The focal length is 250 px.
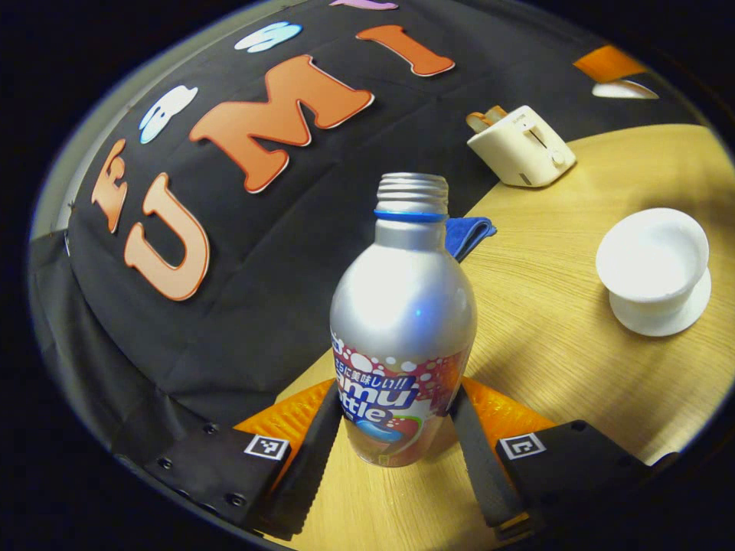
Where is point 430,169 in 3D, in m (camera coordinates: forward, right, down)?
(0.483, 0.134, -0.268)

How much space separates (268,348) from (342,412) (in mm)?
495

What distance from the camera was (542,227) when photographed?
274 mm

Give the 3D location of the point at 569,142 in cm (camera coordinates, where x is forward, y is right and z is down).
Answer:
(35.1, 47.1, -37.6)

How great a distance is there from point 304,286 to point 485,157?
0.50 m

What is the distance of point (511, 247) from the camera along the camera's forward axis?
302 mm

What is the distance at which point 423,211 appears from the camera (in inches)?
3.13

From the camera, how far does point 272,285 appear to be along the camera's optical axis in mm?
503

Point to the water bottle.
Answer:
[401,330]

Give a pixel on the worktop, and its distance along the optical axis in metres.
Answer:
[554, 360], 0.145 metres

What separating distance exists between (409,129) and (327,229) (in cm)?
31.1

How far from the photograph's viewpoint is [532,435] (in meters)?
0.06

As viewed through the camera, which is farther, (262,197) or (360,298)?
(262,197)

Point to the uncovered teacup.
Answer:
[654, 268]

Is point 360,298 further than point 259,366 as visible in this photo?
No

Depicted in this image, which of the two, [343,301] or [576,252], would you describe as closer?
[343,301]

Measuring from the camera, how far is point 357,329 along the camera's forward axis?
0.08 m

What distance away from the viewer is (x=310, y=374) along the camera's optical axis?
542 mm

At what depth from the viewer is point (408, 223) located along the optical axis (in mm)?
82

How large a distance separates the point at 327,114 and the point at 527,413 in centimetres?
58.8
